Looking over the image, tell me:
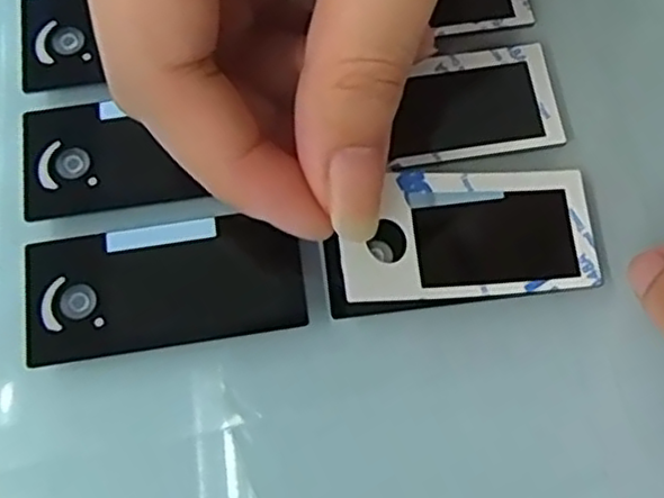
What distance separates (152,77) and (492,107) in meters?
0.08

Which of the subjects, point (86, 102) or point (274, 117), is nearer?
point (274, 117)

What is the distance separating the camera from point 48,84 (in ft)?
0.59

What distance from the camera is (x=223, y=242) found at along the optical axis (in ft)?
0.55

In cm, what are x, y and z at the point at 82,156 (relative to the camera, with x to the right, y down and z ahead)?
(-5.8, -2.1, 17.4)

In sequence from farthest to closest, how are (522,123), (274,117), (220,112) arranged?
(522,123) > (274,117) > (220,112)

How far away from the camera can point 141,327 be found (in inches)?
6.38

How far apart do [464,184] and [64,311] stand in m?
0.09

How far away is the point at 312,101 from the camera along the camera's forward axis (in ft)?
0.45

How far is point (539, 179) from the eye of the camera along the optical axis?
0.17m

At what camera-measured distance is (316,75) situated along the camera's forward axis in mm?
135

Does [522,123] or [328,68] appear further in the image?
[522,123]

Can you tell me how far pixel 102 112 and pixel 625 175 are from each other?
0.417 feet

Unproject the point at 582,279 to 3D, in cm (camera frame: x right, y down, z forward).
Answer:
(5.5, 0.7, 16.1)

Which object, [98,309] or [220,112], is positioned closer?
[220,112]

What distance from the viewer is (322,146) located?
139 mm

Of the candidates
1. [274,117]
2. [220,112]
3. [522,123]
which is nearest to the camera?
[220,112]

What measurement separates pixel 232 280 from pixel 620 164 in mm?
99

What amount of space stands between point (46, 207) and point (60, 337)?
0.100 feet

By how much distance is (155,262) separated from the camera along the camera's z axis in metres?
0.17

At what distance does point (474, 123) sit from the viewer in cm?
17.3

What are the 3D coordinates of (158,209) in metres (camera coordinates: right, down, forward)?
(-0.039, -0.009, 0.170)
